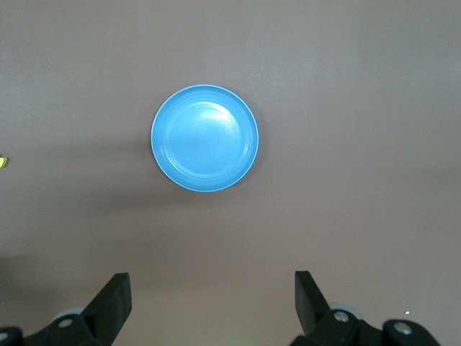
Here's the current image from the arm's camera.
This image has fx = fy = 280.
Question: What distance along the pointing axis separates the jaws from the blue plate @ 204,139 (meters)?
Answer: 0.379 meters

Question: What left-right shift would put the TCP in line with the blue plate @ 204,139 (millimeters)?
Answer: Left: 37 millimeters

